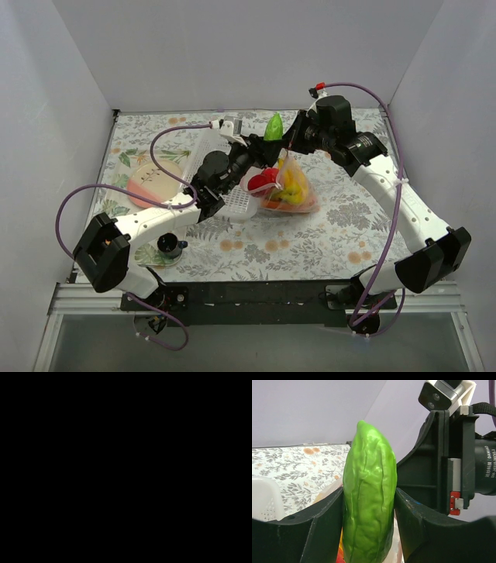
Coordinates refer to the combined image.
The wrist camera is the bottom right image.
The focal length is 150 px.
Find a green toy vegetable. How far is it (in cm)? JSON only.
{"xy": [368, 494], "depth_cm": 10.9}
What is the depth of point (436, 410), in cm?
14.3
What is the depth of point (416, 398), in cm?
62.0
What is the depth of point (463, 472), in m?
0.12
